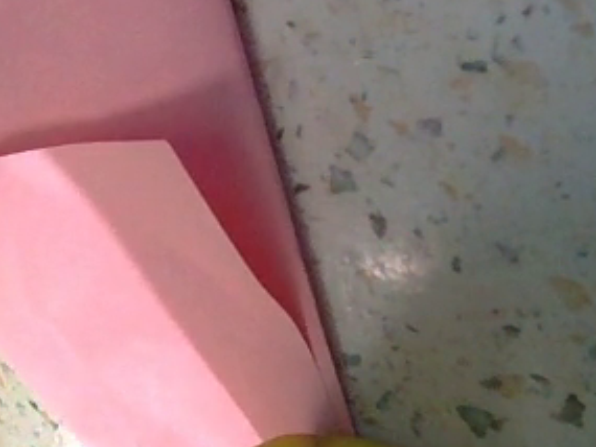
**Question:** what's the real distance the point at column 298, row 136 to the point at column 454, row 118
Use meters.
**Answer:** About 0.018 m.

**Question:** Calculate the distance from the point at column 331, row 445 to the point at column 544, row 122. Use meters.
**Answer:** About 0.041 m.

**Question:** Is the point at column 532, row 7 further away from the camera than the point at column 331, row 445? (Y/N)
**Answer:** N.

**Question:** Where along the depth axis is the point at column 331, row 76, counting from the camera? Use meters.
**Answer:** About 0.078 m.

**Question:** Camera-to-point at column 454, row 118 range? Use meters.
**Answer:** About 0.071 m.

**Question:** What depth would a depth sensor at the camera report for the point at column 298, row 136? Use meters.
**Answer:** About 0.083 m.

